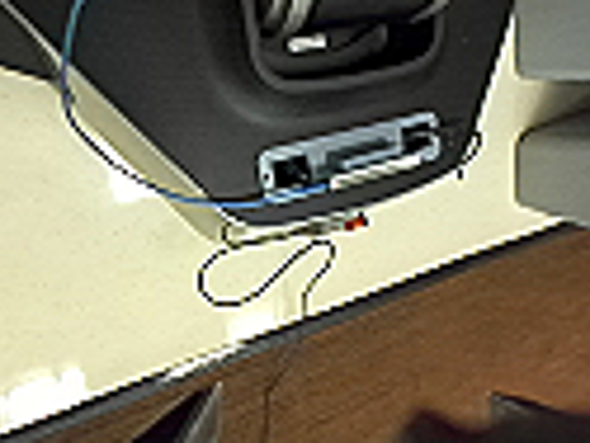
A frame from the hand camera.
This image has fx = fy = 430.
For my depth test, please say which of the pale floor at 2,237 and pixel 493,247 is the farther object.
Pixel 493,247
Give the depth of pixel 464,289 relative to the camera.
Roughly 110.7 cm
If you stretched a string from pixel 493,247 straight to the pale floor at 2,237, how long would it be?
Roughly 107.6 cm
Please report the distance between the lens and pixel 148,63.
Roughly 35.9 cm
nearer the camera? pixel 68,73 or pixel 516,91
Pixel 68,73
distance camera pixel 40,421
Roughly 73.8 cm
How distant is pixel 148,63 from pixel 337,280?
Roughly 65.5 cm
